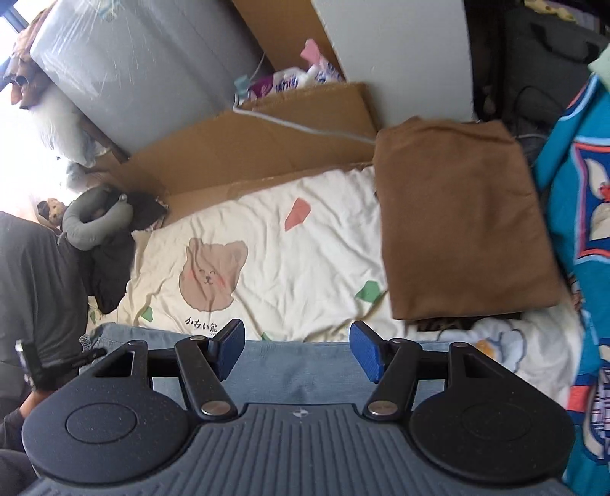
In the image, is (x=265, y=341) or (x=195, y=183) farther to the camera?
(x=195, y=183)

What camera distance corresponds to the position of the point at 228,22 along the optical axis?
0.564m

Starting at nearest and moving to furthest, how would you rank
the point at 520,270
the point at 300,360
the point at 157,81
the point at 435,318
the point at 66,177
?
the point at 520,270 < the point at 435,318 < the point at 300,360 < the point at 157,81 < the point at 66,177

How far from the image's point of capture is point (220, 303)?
0.603 meters

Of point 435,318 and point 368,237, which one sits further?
point 368,237

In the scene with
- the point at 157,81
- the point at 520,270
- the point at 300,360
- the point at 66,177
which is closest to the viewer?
the point at 520,270

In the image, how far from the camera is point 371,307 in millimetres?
466

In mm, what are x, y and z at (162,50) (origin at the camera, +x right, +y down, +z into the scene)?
(-324, -496, 469)

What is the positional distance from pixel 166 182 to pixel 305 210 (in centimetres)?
55.2

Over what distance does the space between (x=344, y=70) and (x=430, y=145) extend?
206 mm

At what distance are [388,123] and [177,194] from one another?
72.5 centimetres

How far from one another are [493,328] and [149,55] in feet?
2.926

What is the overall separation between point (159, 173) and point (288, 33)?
587 mm

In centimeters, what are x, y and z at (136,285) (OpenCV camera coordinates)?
(-48.4, 6.6, 74.3)

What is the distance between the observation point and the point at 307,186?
0.641 meters

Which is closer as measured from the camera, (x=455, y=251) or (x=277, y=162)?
(x=455, y=251)

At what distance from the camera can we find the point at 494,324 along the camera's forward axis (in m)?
0.363

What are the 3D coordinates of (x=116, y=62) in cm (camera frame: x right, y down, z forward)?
(-46.6, -50.5, 47.2)

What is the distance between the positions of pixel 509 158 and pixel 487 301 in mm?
242

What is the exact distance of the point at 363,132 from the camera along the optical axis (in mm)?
529

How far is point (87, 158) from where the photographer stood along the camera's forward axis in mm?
700

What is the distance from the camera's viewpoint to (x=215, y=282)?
2.080ft

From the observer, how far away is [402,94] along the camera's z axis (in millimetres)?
444
